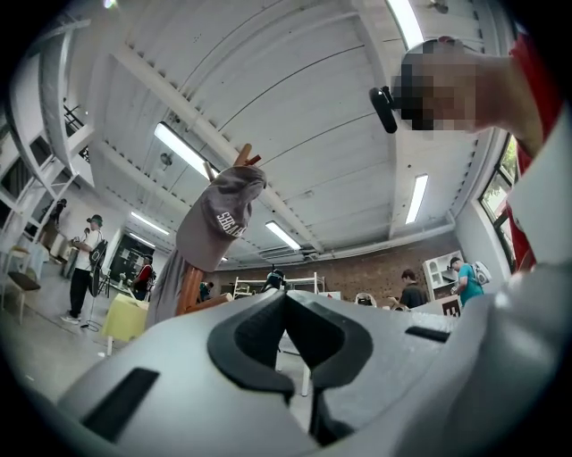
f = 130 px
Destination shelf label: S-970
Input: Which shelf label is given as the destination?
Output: S-970
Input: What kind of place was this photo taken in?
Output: It was taken in a large indoor room with a high white ceiling and strip lights, like a workshop or studio.
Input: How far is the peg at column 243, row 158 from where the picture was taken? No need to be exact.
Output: 0.4 metres.
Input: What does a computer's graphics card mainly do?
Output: It processes and renders the images that are shown on the screen.
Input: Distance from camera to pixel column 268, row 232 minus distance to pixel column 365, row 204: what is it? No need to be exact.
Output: 1.1 metres.
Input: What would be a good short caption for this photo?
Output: Gripper facing a cap on a wooden stand
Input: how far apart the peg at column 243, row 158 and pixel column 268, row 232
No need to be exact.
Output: 3.0 metres.
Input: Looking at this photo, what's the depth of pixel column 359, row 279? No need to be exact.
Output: 3.2 metres.
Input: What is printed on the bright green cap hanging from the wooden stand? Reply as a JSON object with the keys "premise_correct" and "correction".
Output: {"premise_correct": false, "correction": "The cap hanging from the wooden stand is greyish-brown, not bright green; it has pale lettering on it."}
